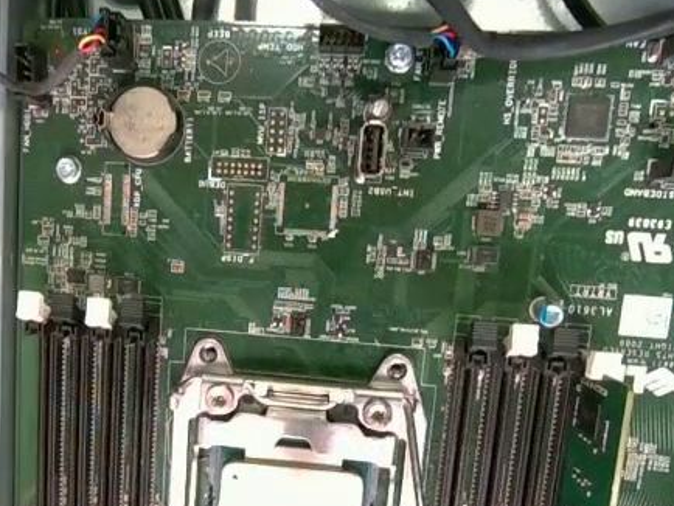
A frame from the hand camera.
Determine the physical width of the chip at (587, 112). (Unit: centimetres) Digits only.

1.2

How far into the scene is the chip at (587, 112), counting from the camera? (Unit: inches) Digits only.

6.5

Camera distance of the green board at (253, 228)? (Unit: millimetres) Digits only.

181

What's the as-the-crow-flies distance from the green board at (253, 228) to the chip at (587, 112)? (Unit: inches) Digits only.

3.8

